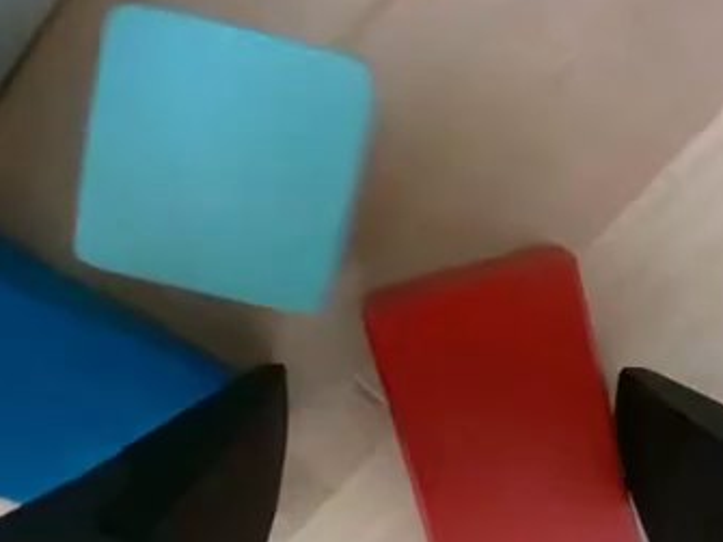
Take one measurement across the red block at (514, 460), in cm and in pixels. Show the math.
Actual span ~ 3.1 cm
Endpoints: (413, 485), (616, 437)
Span in the image = sqrt((616 - 413)**2 + (485 - 437)**2) = 209 px
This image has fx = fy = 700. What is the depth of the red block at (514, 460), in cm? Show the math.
Distance from the camera = focal length * actual span / span in the image = 700 * 3.1 / 209 = 10.4 cm
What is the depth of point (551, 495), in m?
0.103
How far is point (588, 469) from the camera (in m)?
0.103
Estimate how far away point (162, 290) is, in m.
0.113
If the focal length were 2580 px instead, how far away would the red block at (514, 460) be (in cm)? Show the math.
Distance from the camera = focal length * actual span / span in the image = 2580 * 3.1 / 209 = 38.3 cm
